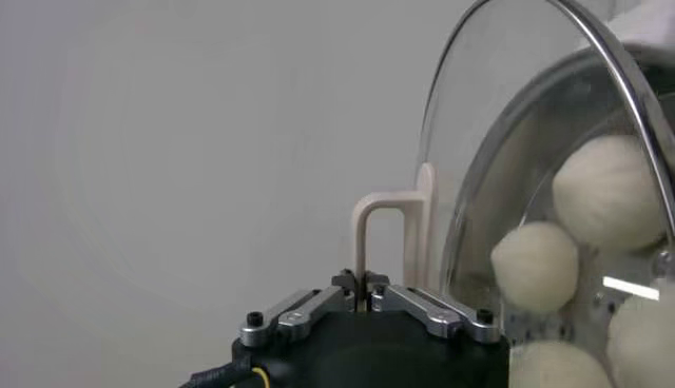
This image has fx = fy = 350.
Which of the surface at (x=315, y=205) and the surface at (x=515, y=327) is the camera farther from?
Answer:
the surface at (x=315, y=205)
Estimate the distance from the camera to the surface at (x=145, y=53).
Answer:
about 52.3 cm
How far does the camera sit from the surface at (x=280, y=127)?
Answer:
about 52.8 cm
